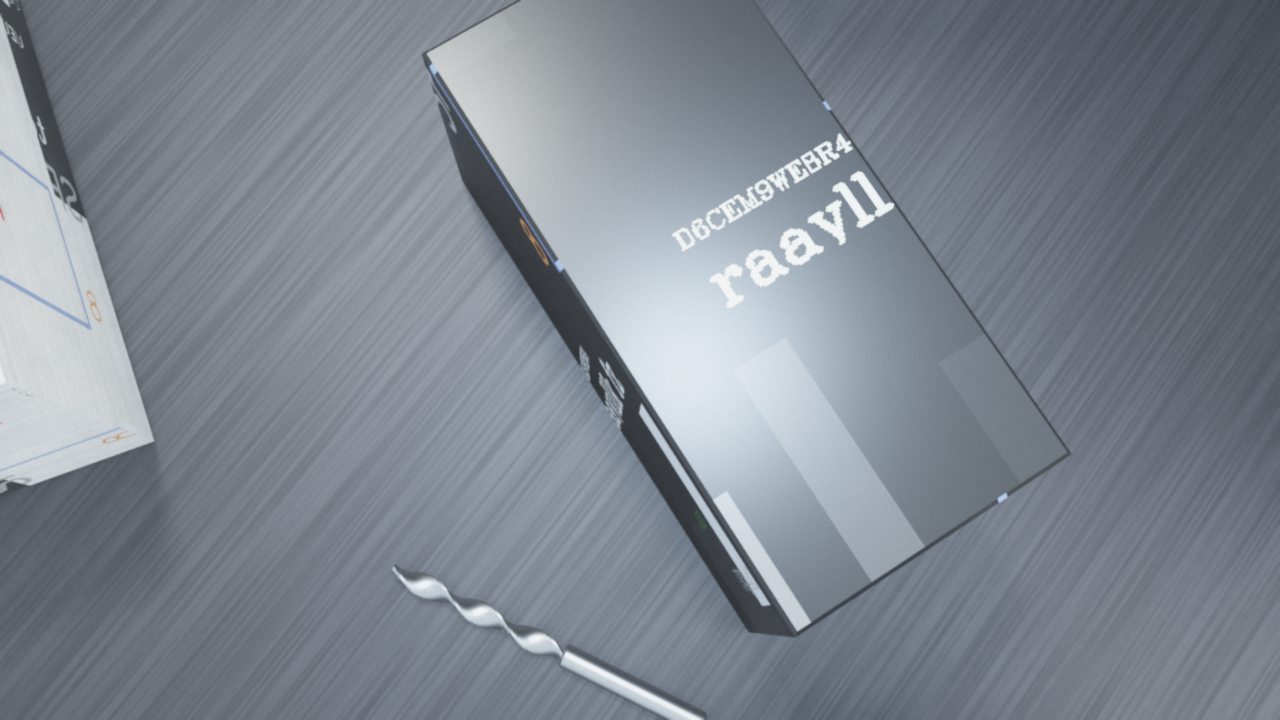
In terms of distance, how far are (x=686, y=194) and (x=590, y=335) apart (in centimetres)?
3.3

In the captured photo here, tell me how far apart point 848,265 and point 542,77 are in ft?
0.22

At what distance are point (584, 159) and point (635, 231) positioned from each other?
0.02 metres

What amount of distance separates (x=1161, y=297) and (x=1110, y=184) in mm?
31

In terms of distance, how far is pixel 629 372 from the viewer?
0.22 metres

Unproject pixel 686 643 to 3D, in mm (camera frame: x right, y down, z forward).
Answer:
(11, 64, 283)

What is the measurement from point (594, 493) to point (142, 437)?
4.06 inches

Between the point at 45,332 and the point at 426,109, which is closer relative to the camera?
the point at 45,332

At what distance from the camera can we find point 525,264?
27.6 cm

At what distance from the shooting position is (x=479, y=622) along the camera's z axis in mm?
279

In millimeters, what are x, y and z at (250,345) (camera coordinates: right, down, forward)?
(-92, -3, 294)

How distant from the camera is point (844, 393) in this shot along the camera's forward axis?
22.2 centimetres

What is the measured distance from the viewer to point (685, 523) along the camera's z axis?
10.83 inches

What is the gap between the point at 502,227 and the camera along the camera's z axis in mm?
277

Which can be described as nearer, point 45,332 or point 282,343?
point 45,332

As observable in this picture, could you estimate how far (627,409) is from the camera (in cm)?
25.3

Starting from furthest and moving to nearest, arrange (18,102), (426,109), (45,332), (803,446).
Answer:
(426,109)
(18,102)
(45,332)
(803,446)

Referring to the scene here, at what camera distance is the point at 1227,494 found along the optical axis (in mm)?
294

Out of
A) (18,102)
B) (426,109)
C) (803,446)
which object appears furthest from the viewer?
(426,109)

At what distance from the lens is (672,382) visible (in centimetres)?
22.2

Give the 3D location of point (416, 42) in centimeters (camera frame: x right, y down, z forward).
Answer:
(-5.6, -7.9, 31.0)

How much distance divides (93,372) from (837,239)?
15.8 centimetres

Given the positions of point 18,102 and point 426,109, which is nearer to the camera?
point 18,102
